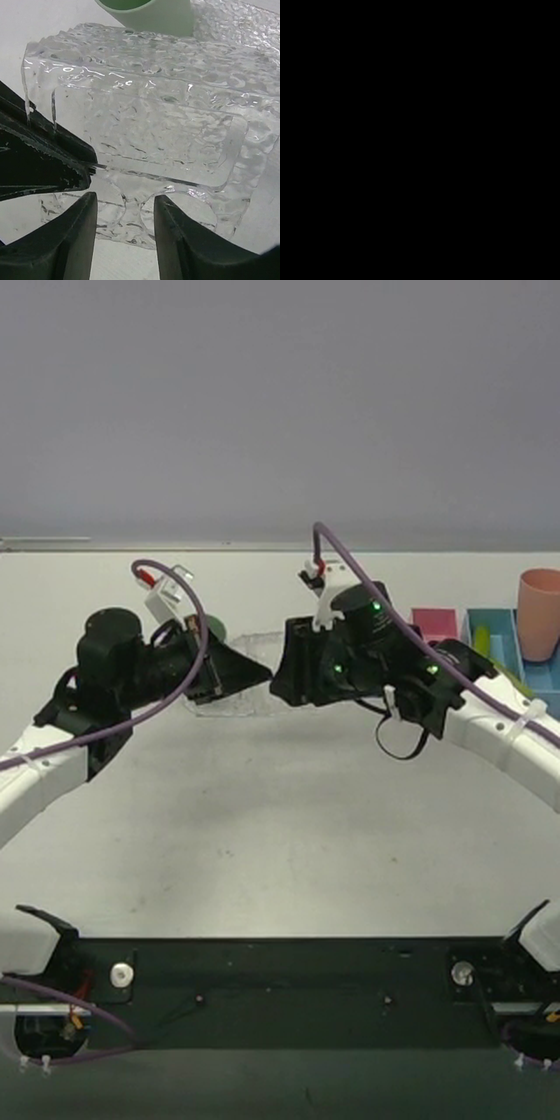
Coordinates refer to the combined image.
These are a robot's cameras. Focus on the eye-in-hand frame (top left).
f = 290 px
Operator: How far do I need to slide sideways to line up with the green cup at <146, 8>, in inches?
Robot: From here, 0.7 in to the right.
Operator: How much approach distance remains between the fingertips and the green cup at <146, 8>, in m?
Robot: Around 0.172 m to go.
